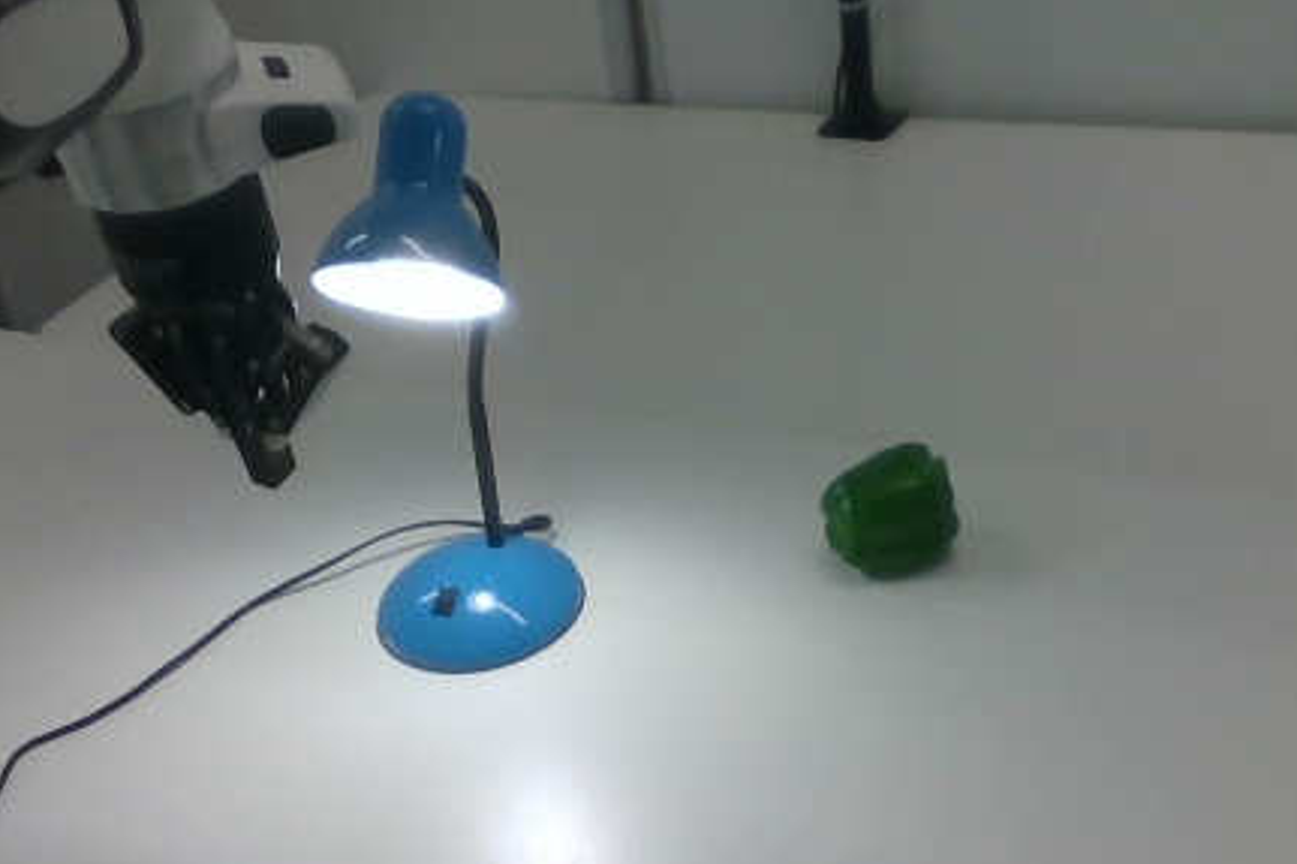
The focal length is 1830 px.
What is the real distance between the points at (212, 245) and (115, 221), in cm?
4.4
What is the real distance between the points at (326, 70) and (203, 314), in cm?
13.2
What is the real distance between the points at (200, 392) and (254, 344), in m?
0.054
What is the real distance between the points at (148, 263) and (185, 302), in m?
0.024
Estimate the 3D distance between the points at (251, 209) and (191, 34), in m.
0.090
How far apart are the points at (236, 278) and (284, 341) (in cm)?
4.3
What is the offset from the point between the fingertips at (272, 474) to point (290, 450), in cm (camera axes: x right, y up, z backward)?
1.2, 1.2, 1.6
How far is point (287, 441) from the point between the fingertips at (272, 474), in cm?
2.8
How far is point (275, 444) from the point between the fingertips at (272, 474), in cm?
3.3
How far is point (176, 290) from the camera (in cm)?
81.9
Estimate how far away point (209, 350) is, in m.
0.861
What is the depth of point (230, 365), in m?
0.865
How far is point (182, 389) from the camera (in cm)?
90.3
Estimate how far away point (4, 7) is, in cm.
65.9
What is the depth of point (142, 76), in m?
0.749
